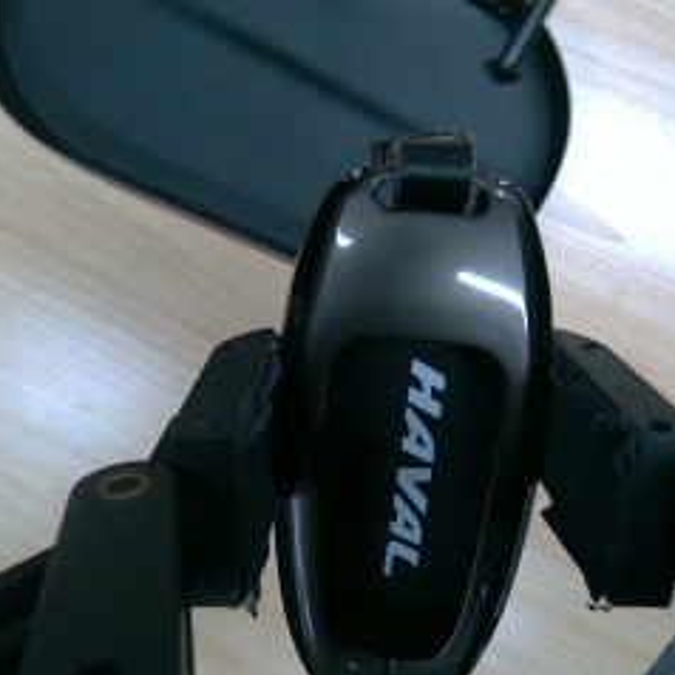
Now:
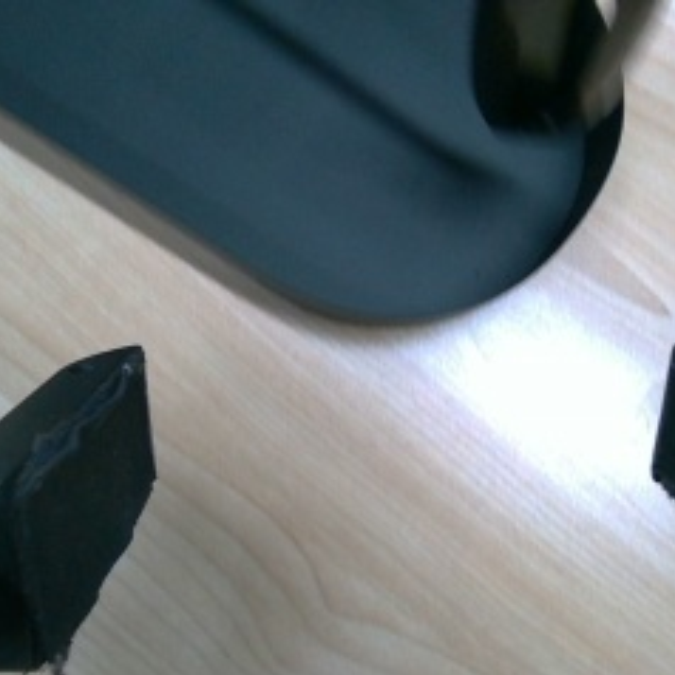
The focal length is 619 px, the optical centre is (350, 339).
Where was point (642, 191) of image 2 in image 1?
[600, 147]
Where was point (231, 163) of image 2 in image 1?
[290, 180]
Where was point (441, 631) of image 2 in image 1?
hidden
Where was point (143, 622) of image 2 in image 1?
hidden
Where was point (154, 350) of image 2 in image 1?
[266, 320]
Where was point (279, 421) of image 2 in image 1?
hidden
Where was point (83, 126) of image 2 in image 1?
[181, 170]
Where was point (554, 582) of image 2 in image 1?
hidden
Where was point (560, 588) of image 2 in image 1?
hidden
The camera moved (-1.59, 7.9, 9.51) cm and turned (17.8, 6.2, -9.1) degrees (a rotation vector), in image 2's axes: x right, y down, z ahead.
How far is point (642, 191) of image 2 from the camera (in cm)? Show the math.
Same point in image 1: (600, 147)
Lens distortion: small
Without the rotation = (600, 147) rotated by (-17.8, -6.2, 9.1) degrees = (528, 381)
Shift in y = 381 - 191 = 190 px
Pixels from centre = 381 - 339 = 42 px
Depth = (focal length × move down - pixels from centre × move ahead) / shift = (619 × 7.9 - 42 × 9.51) / 190 = (4890.1 - 399.42) / 190 = 4490.68 / 190 = 23.6 cm
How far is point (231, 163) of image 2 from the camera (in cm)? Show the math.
Same point in image 1: (290, 180)
Lens distortion: small
Without the rotation = (290, 180) rotated by (-17.8, -6.2, 9.1) degrees = (235, 362)
Shift in y = 362 - 163 = 199 px
Pixels from centre = 362 - 339 = 23 px
Depth = (focal length × move down - pixels from centre × move ahead) / shift = (619 × 7.9 - 23 × 9.51) / 199 = (4890.1 - 218.73) / 199 = 4671.37 / 199 = 23.5 cm
